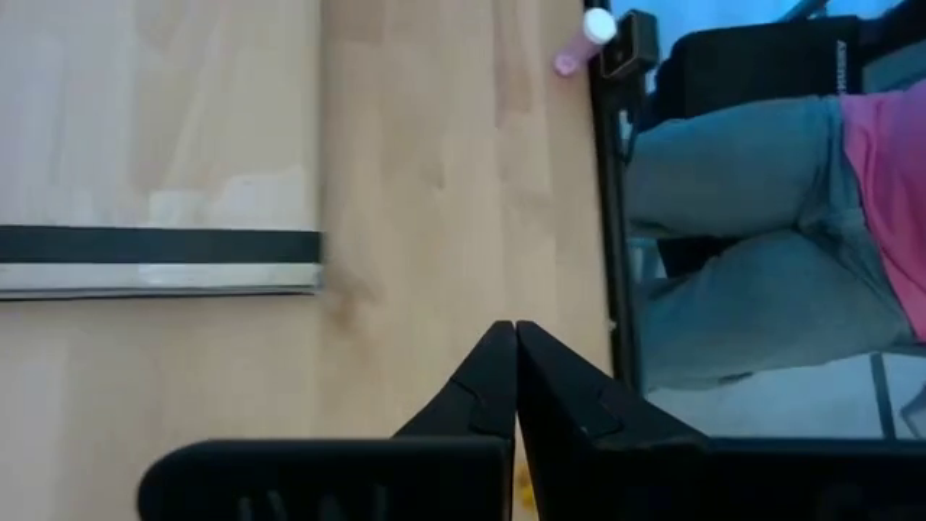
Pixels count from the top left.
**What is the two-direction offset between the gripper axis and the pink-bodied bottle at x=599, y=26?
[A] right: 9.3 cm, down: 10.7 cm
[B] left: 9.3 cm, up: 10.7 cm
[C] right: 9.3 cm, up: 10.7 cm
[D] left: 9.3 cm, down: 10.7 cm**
[C]

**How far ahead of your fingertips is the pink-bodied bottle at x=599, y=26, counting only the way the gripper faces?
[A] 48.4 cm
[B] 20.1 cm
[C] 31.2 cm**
[C]

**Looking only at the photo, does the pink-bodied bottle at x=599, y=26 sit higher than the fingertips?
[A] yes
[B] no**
[A]

